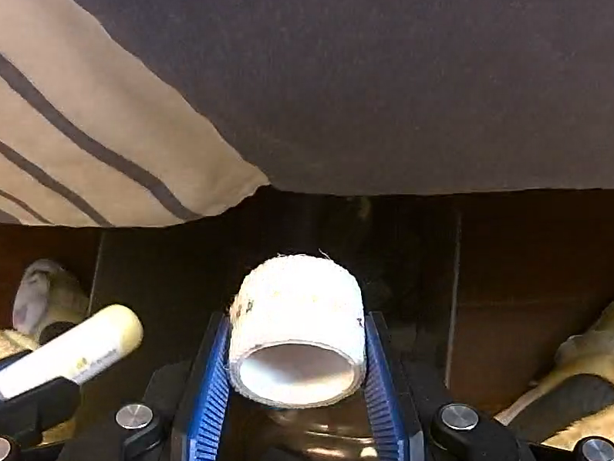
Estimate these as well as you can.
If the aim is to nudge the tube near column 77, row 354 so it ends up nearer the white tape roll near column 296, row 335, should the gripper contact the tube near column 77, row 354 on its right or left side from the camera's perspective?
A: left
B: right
A
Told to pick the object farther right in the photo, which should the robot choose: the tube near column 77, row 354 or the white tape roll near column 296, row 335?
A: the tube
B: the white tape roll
B
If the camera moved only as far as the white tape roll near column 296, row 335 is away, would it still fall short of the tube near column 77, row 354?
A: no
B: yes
B
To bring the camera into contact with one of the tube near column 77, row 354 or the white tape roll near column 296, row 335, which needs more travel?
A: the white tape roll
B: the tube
B
